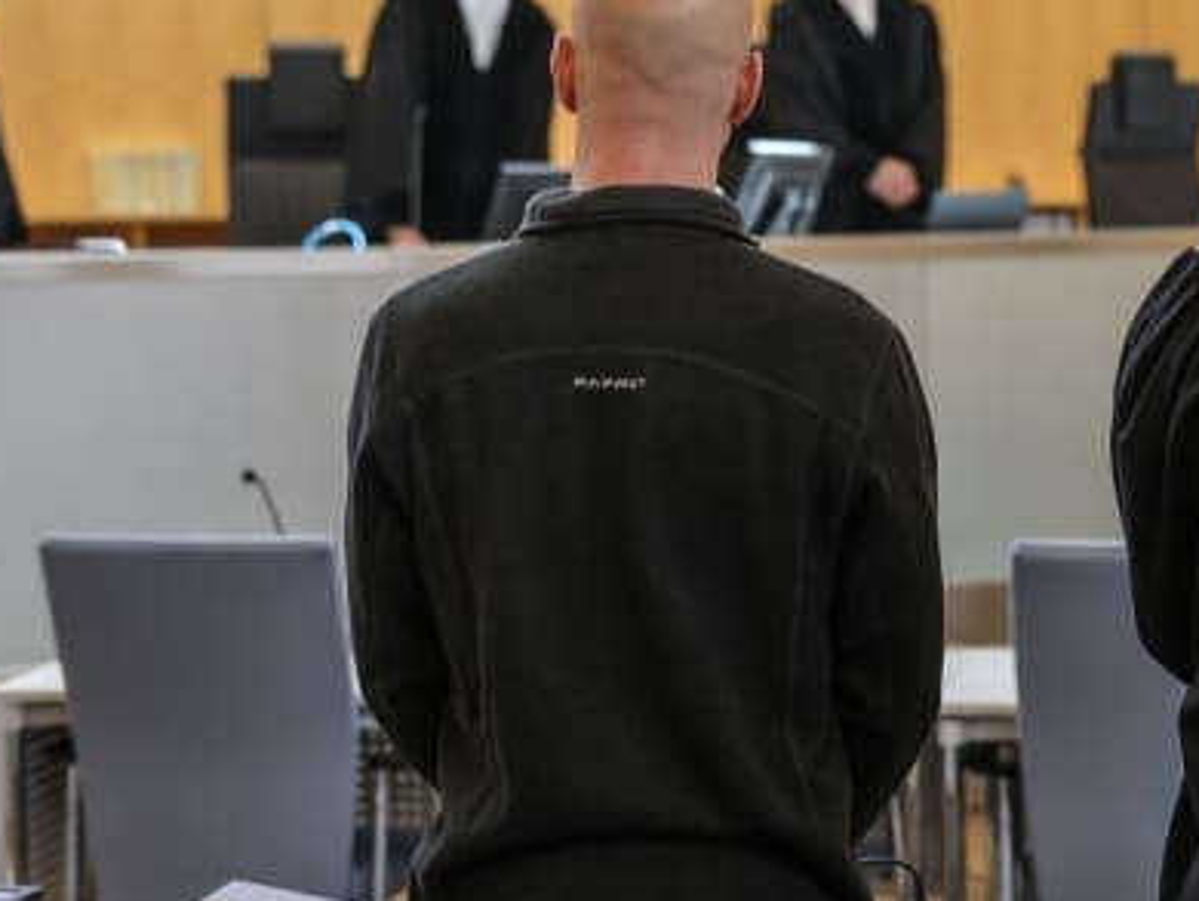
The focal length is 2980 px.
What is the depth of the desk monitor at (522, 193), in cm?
601.2
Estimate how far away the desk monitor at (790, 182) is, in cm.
686.3
